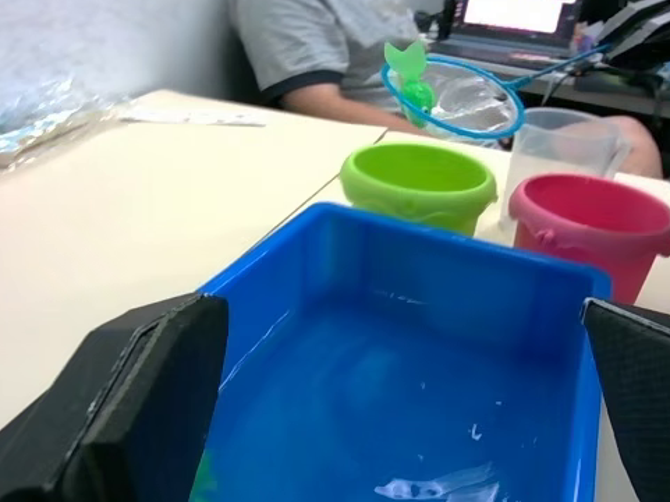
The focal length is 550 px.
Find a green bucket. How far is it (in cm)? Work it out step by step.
Position in the image: (458, 195)
Edge pixels: (344, 163), (494, 201)
Size in pixels = √((494 − 344)² + (201 − 163)²) = 155 px
True size ≈ 11.1 cm
Distance from the camera = focal length × true size ÷ size in pixels = 550 × 11.1 ÷ 155 = 39.4 cm
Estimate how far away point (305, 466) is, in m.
0.266
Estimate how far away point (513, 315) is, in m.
0.351
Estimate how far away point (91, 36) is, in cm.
69.1
